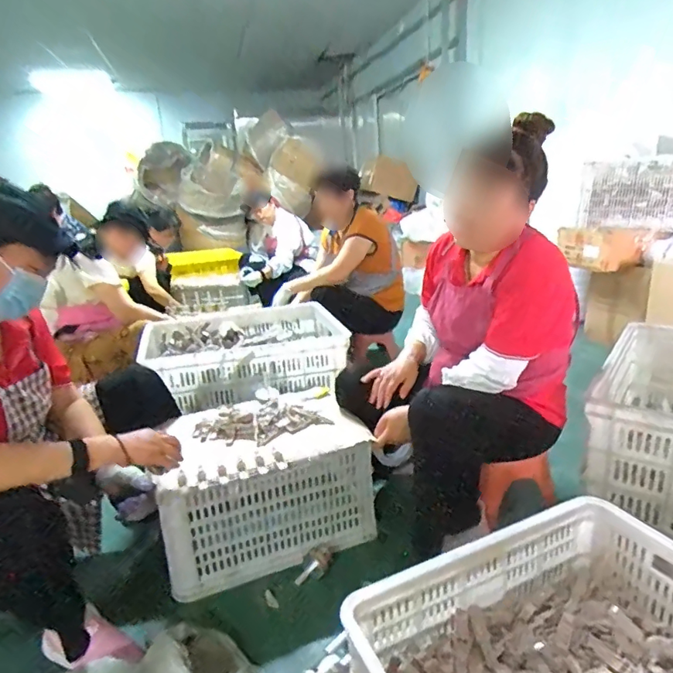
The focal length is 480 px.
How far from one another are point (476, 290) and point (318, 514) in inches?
26.25

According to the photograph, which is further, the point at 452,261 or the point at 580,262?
the point at 580,262

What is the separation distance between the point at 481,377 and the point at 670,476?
43.3 cm

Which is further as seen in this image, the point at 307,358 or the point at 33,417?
the point at 307,358

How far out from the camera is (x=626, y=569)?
0.873m

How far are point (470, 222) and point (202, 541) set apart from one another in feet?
3.201

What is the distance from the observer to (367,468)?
3.944 feet

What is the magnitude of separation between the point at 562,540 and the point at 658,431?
342 millimetres

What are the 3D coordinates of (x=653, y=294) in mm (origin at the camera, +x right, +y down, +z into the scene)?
(1412, -188, 2160)

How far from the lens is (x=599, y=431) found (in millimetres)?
1088

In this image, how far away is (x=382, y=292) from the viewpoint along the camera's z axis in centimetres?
245.8

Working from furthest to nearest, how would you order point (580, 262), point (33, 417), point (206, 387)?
point (580, 262) > point (206, 387) > point (33, 417)

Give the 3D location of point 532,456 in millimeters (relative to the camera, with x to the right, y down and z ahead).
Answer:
(508, 310, 1256)

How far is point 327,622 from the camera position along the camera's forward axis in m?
1.187

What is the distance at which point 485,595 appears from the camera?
825 mm

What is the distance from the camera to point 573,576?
92.2cm

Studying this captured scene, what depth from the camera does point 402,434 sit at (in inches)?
47.25

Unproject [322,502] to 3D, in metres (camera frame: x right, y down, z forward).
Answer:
(-0.035, 0.406, 1.186)

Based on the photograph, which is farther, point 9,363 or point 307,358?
point 307,358

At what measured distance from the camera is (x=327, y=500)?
118.9cm

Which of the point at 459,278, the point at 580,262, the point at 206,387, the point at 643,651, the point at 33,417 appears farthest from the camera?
the point at 580,262

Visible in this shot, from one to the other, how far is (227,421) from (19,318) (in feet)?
1.785

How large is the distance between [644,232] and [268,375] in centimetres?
203.0
